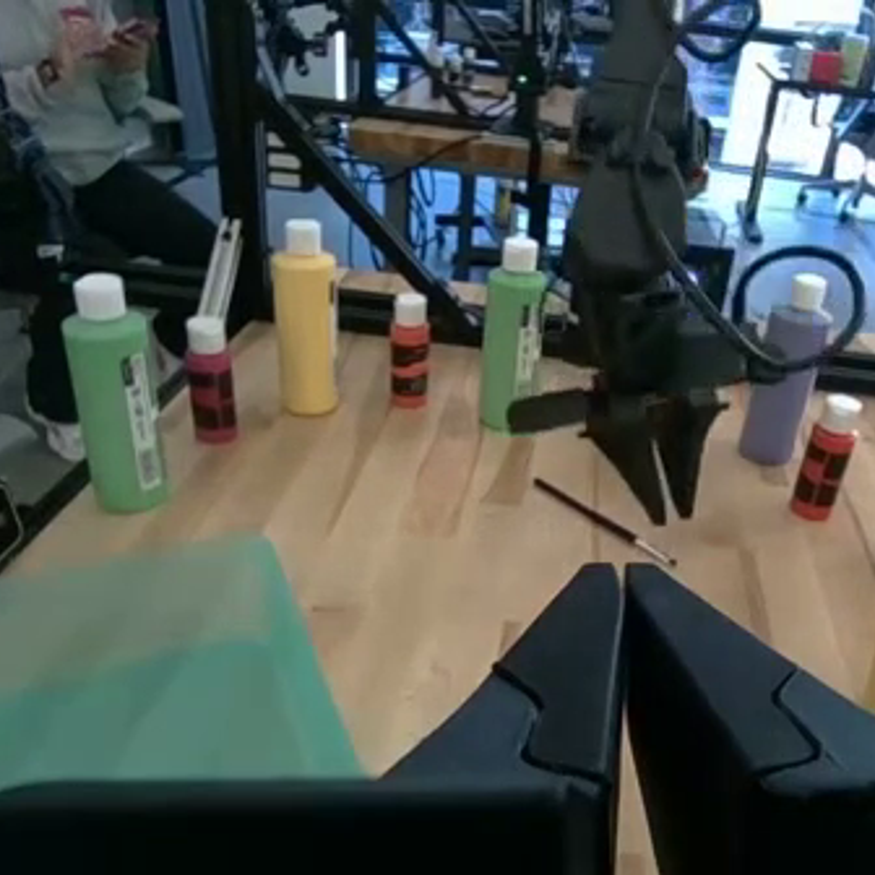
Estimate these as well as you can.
Q: Is the green bottle near (108, 337) less than 0.021 metres in width? True or false?
A: false
Q: In camera-relative terms, what left/right, up/down and forward/back movement carries the lavender bottle near (798, 329) to the position of the green bottle near (108, 337)? In meters, please. Use signs: + is left and up and forward.
A: [0.477, -0.028, -0.148]
Q: In the wrist camera's frame, what's the left/right, up/down and forward/back translation from the green bottle near (108, 337) to the yellow bottle near (305, 269)? In meters, please. Count left and up and forward as positive.
A: [-0.087, 0.073, 0.132]
